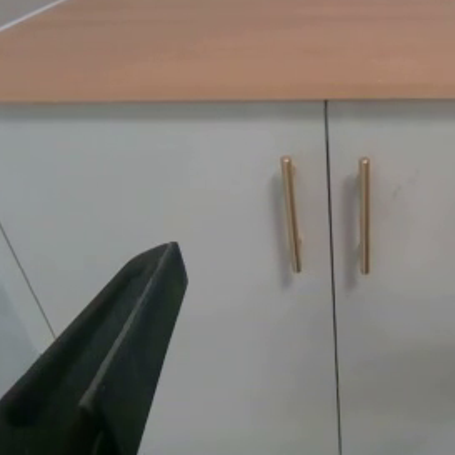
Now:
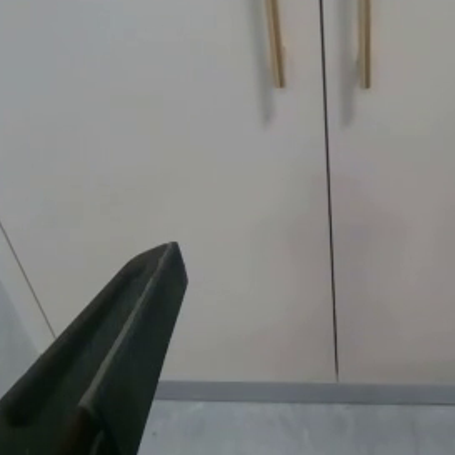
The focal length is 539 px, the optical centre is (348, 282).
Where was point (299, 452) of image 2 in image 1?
out of view
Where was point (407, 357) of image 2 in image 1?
[400, 448]
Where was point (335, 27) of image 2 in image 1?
[341, 228]
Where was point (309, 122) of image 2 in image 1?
[319, 288]
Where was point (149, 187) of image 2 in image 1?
[186, 329]
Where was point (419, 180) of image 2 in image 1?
[409, 328]
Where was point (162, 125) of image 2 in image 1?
[199, 288]
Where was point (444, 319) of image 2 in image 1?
[431, 422]
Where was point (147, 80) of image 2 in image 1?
[188, 259]
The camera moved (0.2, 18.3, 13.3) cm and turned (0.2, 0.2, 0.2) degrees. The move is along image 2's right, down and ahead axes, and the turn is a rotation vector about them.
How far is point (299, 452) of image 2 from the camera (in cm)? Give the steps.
Same point in image 1: out of view, so can't triangulate
Estimated depth ~ 89.5 cm
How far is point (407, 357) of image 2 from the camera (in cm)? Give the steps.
Same point in image 1: (400, 448)
Lens distortion: small
With the camera's turn undone = (400, 448) rotated by (-0.2, -0.2, -0.2) degrees = (399, 450)
Shift in y = 450 - 357 = 93 px
Pixels from centre = 450 - 282 = 168 px
Depth = (focal length * move down - pixels from centre * move ahead) / shift = (539 * 18.3 - 168 * 13.3) / 93 = (9863.7 - 2234.4) / 93 = 7629.3 / 93 = 82.0 cm
